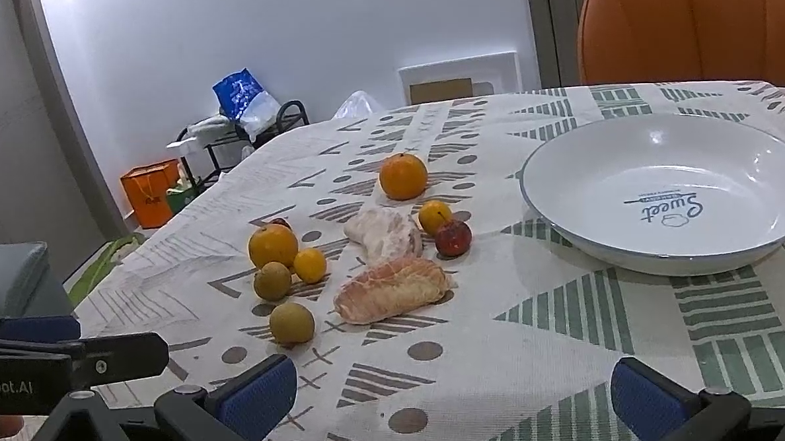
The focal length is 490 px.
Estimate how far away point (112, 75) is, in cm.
208.4
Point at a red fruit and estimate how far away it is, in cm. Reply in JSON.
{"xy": [453, 239], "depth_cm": 33.2}
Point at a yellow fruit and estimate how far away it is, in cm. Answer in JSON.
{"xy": [273, 242], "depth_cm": 35.5}
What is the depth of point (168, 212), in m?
2.285
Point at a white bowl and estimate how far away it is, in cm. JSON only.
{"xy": [666, 195], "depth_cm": 33.9}
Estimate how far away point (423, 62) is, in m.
1.821
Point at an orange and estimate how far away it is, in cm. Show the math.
Pixel: (402, 176)
Opposite edges: (379, 176), (427, 176)
Apparent size = 427 − 379 = 48 px
Real size ≈ 4.1 cm
Depth = focal length × real size ÷ apparent size = 490 × 4.1 ÷ 48 = 41.9 cm
